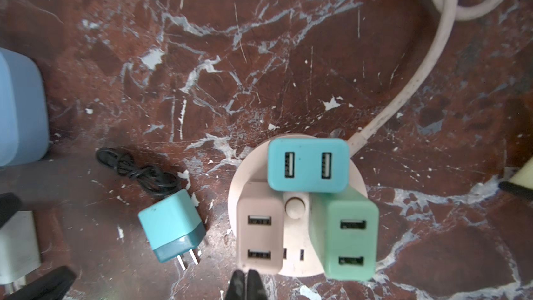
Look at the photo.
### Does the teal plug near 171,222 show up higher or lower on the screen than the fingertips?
higher

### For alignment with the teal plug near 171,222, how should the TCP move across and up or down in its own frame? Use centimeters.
6.0 centimeters left, then 3.4 centimeters down

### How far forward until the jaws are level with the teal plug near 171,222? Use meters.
about 0.071 meters

